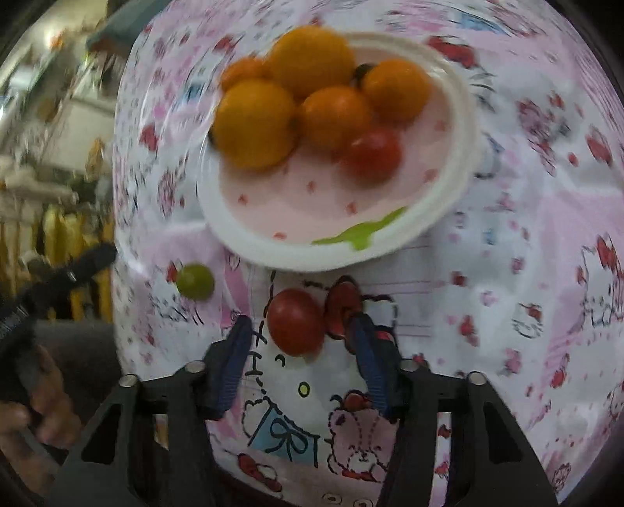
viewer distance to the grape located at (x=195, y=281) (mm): 167
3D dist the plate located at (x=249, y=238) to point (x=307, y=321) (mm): 59
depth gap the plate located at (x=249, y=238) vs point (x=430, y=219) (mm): 49
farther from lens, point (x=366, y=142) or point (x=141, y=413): point (x=366, y=142)
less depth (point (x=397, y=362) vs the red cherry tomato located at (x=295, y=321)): point (x=397, y=362)
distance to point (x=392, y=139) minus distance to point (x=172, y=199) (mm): -100
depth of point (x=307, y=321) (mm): 123
